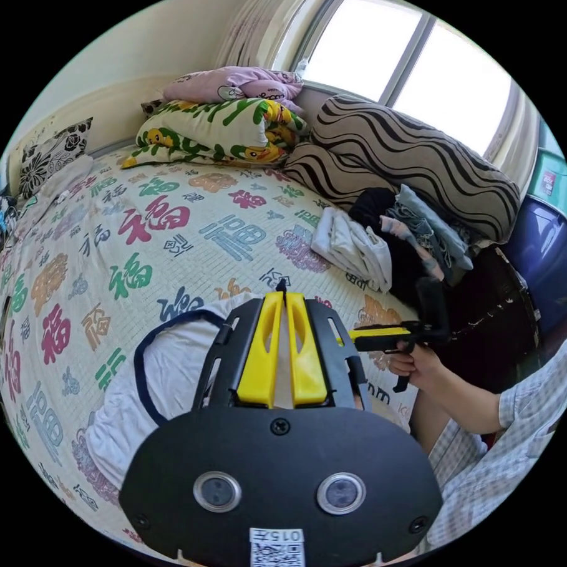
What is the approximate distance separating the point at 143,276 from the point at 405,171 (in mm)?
1075

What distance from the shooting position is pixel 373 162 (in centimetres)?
68.0

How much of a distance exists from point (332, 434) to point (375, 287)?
0.569 meters

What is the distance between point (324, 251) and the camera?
1.727 ft

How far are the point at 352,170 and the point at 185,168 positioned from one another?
2.822 feet

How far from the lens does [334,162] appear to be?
77.2 cm

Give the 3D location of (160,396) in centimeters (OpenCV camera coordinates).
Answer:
(-22.1, 19.8, 22.6)

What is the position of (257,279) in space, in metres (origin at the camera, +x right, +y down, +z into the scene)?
(-0.063, -0.011, 0.430)

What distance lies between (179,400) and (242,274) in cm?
30.6

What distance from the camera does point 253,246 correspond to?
1.614 feet

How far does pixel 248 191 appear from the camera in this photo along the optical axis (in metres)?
0.690

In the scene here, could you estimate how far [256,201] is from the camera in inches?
25.72

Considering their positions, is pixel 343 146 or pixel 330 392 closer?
pixel 330 392

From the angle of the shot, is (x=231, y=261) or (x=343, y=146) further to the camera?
(x=343, y=146)

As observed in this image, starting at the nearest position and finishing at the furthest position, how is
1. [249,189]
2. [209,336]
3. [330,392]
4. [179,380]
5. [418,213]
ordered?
[330,392] → [179,380] → [209,336] → [418,213] → [249,189]

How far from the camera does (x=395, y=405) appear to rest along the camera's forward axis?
12.51 inches

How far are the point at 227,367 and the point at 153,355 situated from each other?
0.310 meters

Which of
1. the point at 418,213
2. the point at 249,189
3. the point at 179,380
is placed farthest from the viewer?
the point at 249,189

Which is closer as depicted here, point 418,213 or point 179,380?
point 179,380

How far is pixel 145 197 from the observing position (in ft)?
1.666

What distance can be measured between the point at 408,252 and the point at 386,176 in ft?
1.596

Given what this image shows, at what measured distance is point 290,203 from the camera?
72.0 centimetres

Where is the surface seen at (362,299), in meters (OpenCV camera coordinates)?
(0.238, 0.048, 0.493)
